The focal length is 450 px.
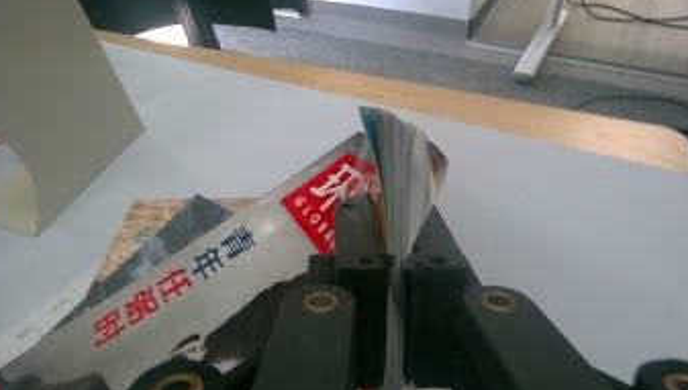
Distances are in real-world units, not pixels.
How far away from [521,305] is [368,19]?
6.388 ft

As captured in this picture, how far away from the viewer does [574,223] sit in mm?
295

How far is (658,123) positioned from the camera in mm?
1310

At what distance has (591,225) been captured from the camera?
293 millimetres

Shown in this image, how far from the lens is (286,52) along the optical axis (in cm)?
181.1

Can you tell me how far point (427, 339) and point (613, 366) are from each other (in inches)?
8.18

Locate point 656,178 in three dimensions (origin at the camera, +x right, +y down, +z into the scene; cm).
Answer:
(22.2, -1.2, 31.5)

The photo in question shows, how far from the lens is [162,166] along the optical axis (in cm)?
38.0

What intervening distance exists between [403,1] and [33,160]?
5.481 ft

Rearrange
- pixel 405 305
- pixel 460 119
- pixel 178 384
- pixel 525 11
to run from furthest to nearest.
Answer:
pixel 525 11
pixel 460 119
pixel 405 305
pixel 178 384

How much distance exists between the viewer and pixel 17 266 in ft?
1.04

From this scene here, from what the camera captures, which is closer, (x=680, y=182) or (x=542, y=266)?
(x=542, y=266)

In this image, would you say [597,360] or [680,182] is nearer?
[597,360]

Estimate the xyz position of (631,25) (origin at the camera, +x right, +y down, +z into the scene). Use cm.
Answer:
(109.5, -64.5, 169.4)

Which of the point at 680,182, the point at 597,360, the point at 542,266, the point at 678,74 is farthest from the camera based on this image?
the point at 678,74

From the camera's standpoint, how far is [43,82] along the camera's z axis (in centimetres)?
31.9

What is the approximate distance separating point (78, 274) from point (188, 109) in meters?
0.19

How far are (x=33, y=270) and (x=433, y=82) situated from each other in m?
1.42

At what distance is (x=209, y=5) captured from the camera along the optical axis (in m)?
1.56

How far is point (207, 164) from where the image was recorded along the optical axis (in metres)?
0.38

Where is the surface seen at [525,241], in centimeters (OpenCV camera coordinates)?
(11.8, 3.1, 28.9)

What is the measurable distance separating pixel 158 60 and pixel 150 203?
269 millimetres

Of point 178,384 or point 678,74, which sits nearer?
point 178,384
